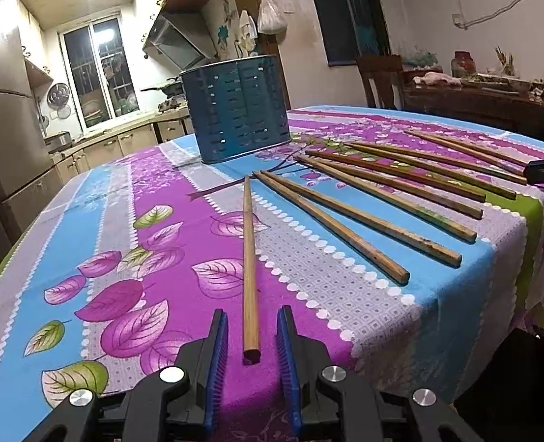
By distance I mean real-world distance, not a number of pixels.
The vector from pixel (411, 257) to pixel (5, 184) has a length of 97.3 cm.
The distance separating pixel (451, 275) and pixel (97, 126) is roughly 377.7 cm.
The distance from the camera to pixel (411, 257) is 15.9 cm.
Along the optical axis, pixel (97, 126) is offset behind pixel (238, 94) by 262.4 cm.
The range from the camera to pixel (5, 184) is 62.0 cm.
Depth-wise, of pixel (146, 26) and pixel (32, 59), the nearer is pixel (32, 59).
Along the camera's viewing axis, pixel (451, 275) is 13.9 cm out.
